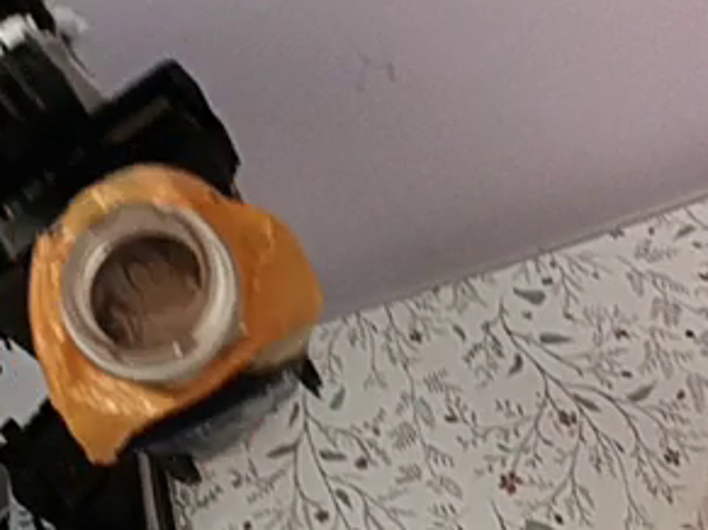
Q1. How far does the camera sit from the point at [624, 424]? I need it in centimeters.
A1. 62 centimeters

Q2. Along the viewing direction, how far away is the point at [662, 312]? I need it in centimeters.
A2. 71 centimeters

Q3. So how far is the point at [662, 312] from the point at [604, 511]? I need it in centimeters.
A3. 22 centimeters

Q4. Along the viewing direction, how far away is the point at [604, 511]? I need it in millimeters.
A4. 567 millimeters

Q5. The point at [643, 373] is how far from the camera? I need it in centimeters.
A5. 66 centimeters

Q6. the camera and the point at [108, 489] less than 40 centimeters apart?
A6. Nope

